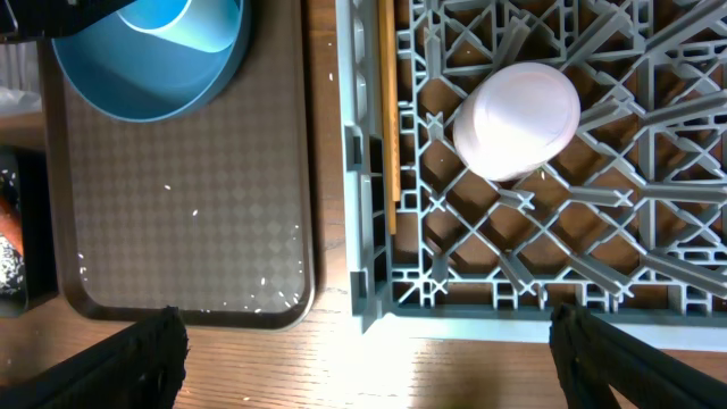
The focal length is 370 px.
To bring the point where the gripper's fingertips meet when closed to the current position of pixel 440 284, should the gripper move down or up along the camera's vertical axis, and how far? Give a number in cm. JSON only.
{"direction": "down", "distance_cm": 3.3}

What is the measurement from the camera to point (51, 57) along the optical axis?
0.398m

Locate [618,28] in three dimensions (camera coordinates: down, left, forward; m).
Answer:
(-0.128, -0.191, 0.270)

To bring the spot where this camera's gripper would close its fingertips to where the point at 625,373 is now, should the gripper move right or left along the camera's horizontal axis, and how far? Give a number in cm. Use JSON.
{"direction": "right", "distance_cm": 5.0}

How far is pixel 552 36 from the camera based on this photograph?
0.917 ft

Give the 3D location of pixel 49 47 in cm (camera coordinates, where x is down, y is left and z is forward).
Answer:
(-16.9, 33.7, 39.7)

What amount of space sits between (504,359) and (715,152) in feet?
0.735

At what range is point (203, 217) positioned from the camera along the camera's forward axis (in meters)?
0.374

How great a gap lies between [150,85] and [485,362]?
0.421 m

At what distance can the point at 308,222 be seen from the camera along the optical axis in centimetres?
34.3

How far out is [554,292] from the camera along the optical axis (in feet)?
0.994

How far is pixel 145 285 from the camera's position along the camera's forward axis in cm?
39.5

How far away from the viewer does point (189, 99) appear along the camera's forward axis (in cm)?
36.3

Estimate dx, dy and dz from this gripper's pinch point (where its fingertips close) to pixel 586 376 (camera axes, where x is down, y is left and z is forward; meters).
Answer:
(0.004, -0.051, -0.013)

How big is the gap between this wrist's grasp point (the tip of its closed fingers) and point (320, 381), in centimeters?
30.3

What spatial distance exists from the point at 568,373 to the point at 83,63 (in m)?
0.457

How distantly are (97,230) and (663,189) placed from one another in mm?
533

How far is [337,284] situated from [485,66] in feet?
0.754

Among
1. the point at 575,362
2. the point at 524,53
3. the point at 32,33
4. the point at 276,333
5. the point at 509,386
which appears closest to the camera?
the point at 575,362

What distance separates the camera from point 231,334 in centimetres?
37.9

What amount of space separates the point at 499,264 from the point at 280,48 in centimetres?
27.6

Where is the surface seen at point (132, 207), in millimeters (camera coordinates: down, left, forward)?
(5, 244, 392)

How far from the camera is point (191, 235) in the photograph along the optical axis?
0.379m

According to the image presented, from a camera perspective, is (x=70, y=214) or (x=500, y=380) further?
(x=70, y=214)

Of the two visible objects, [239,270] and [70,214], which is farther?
[70,214]

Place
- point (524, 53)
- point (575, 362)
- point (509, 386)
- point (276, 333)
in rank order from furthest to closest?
1. point (276, 333)
2. point (509, 386)
3. point (524, 53)
4. point (575, 362)

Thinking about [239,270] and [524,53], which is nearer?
[524,53]
